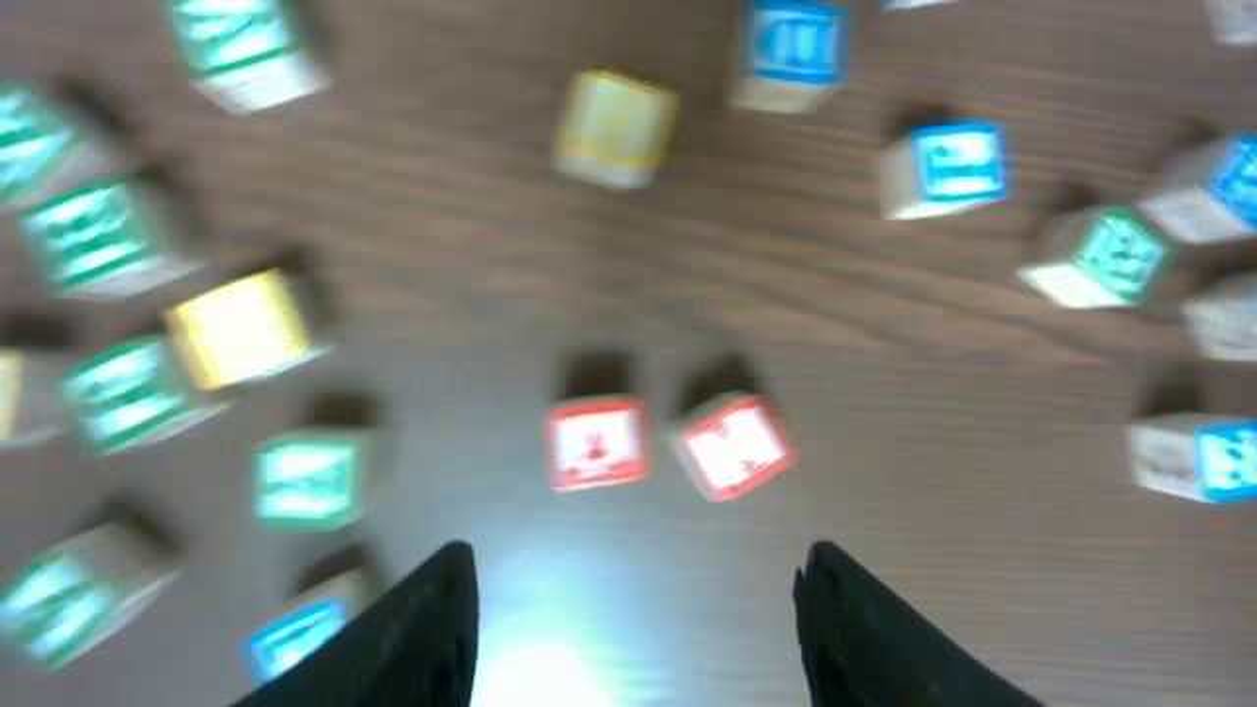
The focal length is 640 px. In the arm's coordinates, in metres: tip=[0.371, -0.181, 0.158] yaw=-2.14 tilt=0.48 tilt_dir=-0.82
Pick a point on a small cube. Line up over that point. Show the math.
Small cube: at (945, 167)
Where the gripper would land: (582, 452)
Offset right in the image ~ 0.134 m
Offset up in the image ~ 0.106 m
Image right, in the arm's axes = (cos(yaw), sin(yaw)) = (cos(-2.14), sin(-2.14)) = (-0.539, -0.842)
Image up, in the arm's axes = (-sin(yaw), cos(yaw)) = (0.842, -0.539)
Move = offset right * image right + offset up * image up = 0.134 * (-0.539, -0.842) + 0.106 * (0.842, -0.539) = (0.017, -0.170) m
New position = tip + move = (0.371, -0.181) + (0.017, -0.170) = (0.388, -0.351) m
Length of the move = sqrt(0.017**2 + (-0.170)**2) = 0.171 m
Lined up already (within 0.02 m)? 0.171 >= 0.02, so no
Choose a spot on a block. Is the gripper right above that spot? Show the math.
Block: at (617, 120)
Where the gripper would land: (582, 452)
Offset right in the image ~ 0.011 m
Offset up in the image ~ 0.117 m
Image right, in the arm's axes = (cos(yaw), sin(yaw)) = (cos(-2.14), sin(-2.14)) = (-0.539, -0.842)
Image up, in the arm's axes = (-sin(yaw), cos(yaw)) = (0.842, -0.539)
Move = offset right * image right + offset up * image up = 0.011 * (-0.539, -0.842) + 0.117 * (0.842, -0.539) = (0.093, -0.072) m
New position = tip + move = (0.371, -0.181) + (0.093, -0.072) = (0.464, -0.253) m
Length of the move = sqrt(0.093**2 + (-0.072)**2) = 0.118 m
Lined up (within 0.02 m)? 0.118 >= 0.02, so no
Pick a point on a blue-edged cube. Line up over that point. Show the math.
Blue-edged cube: at (1199, 203)
Where the gripper would land: (582, 452)
Offset right in the image ~ 0.251 m
Offset up in the image ~ 0.100 m
Image right, in the arm's axes = (cos(yaw), sin(yaw)) = (cos(-2.14), sin(-2.14)) = (-0.539, -0.842)
Image up, in the arm's axes = (-sin(yaw), cos(yaw)) = (0.842, -0.539)
Move = offset right * image right + offset up * image up = 0.251 * (-0.539, -0.842) + 0.100 * (0.842, -0.539) = (-0.051, -0.265) m
New position = tip + move = (0.371, -0.181) + (-0.051, -0.265) = (0.320, -0.446) m
Length of the move = sqrt((-0.051)**2 + (-0.265)**2) = 0.270 m
Lined up already (within 0.02 m)? 0.270 >= 0.02, so no
